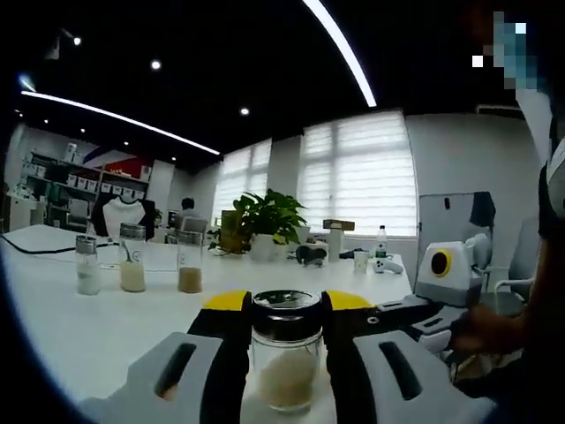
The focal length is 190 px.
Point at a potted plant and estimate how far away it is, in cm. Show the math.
Location: (271, 218)
Opposite edges: (239, 230), (303, 218)
Span in the image = √((303 − 239)² + (230 − 218)²) = 65 px
Real span ≈ 32.5 cm
Distance = focal length × real span ÷ span in the image = 190 × 32.5 ÷ 65 = 95.0 cm
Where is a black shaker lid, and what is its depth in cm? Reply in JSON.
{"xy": [287, 315], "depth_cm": 8.8}
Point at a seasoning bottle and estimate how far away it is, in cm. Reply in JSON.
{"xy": [132, 233], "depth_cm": 23.5}
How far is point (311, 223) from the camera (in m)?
2.63
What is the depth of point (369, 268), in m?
0.81
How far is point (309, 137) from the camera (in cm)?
288.3
